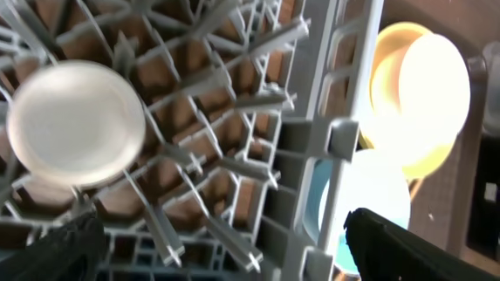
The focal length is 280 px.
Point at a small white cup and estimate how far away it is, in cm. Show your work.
Location: (77, 124)
Edges: (29, 171), (123, 78)
Span in the image = √((123 − 29)² + (171 − 78)²) = 132 px
Actual span ≈ 6.0 cm
Depth = focal length × actual span / span in the image = 280 × 6.0 / 132 = 12.7 cm
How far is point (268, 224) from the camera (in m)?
0.265
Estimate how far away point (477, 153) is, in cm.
41.5
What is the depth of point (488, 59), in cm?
42.2
